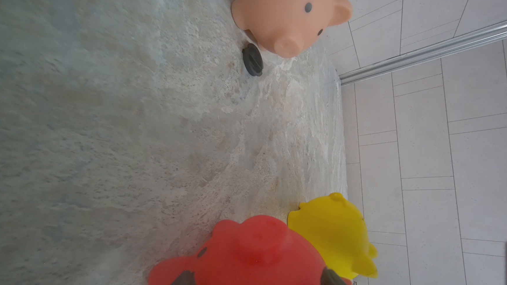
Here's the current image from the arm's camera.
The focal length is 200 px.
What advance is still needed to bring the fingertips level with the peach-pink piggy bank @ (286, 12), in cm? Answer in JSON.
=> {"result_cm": 16.3}
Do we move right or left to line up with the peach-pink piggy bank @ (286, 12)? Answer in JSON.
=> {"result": "right"}
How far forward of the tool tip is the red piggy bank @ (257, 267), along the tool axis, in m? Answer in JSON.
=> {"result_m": 0.006}
